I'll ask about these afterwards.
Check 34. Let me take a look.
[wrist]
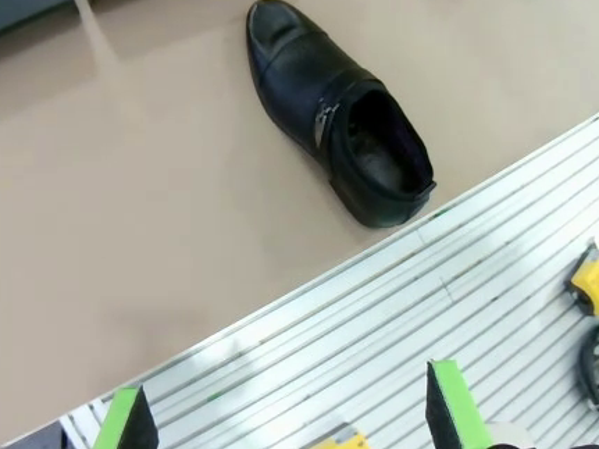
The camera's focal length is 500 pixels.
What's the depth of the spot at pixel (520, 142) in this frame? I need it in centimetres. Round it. ~59 centimetres.
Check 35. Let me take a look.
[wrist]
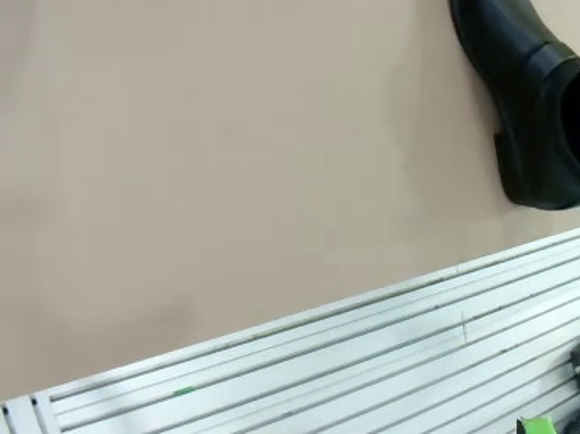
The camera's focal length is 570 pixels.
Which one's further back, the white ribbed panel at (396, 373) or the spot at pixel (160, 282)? The white ribbed panel at (396, 373).
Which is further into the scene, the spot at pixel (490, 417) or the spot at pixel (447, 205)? The spot at pixel (490, 417).
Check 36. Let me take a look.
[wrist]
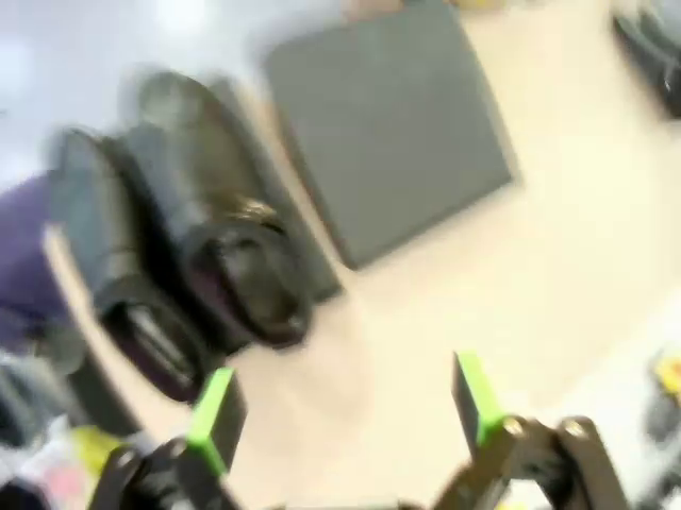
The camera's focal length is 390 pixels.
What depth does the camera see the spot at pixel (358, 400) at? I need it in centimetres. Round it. ~45 centimetres.
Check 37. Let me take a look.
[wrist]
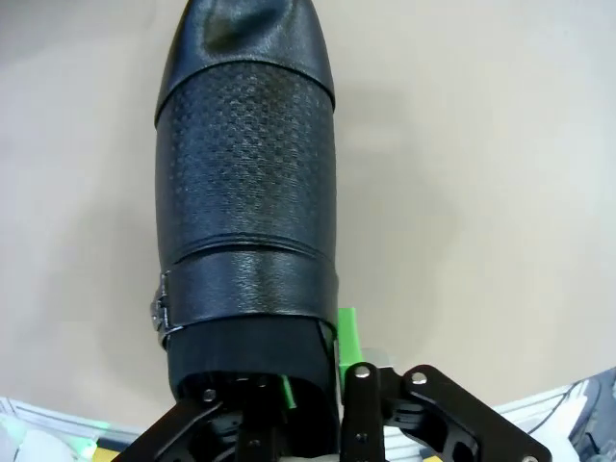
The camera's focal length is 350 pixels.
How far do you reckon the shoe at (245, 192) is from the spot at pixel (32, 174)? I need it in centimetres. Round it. ~16 centimetres.
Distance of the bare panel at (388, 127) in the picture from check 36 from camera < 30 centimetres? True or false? False.
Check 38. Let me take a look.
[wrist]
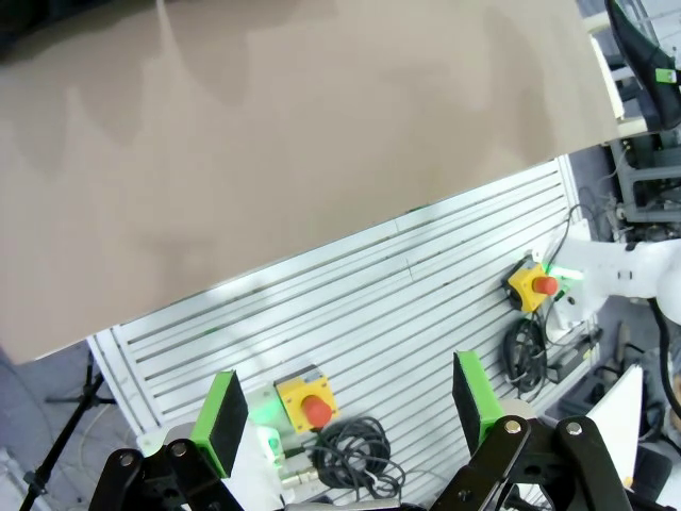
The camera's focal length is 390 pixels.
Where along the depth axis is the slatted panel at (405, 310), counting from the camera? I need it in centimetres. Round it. ~67 centimetres.
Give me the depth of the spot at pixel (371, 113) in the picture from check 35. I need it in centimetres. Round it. ~45 centimetres.
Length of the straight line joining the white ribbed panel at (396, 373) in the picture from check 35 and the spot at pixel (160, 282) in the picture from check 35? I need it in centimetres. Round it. ~35 centimetres.
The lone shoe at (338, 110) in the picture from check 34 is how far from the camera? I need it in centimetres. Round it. ~44 centimetres.
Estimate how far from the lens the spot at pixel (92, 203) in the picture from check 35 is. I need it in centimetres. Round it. ~36 centimetres.
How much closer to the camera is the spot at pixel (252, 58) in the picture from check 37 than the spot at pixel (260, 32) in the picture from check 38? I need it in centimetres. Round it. 29 centimetres.
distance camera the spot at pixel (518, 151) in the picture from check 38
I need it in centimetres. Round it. ~57 centimetres.
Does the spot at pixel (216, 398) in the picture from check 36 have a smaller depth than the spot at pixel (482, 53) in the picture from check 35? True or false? True.
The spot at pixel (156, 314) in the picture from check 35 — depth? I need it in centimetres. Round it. ~38 centimetres.
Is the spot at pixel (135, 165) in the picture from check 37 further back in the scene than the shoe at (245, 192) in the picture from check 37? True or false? True.
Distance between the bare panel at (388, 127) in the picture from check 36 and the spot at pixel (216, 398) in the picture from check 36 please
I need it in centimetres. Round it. ~31 centimetres.
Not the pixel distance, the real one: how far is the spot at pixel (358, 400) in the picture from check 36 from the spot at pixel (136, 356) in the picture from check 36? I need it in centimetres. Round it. ~27 centimetres.
